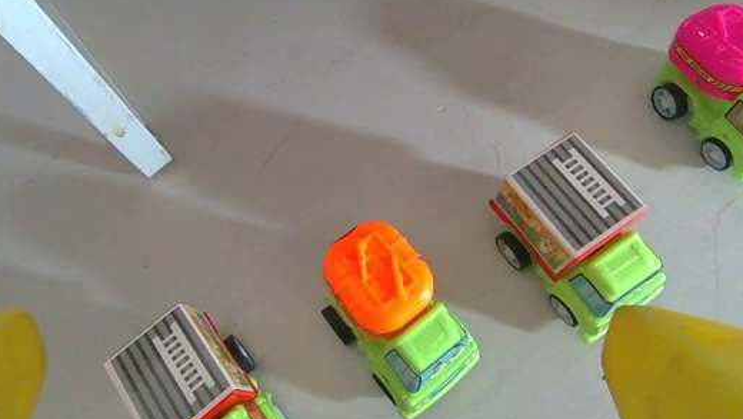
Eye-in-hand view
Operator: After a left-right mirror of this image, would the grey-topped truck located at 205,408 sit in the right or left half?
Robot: right
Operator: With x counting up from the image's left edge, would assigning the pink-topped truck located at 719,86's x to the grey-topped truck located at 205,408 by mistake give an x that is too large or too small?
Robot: too large
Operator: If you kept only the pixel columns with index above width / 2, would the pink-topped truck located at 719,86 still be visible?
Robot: yes
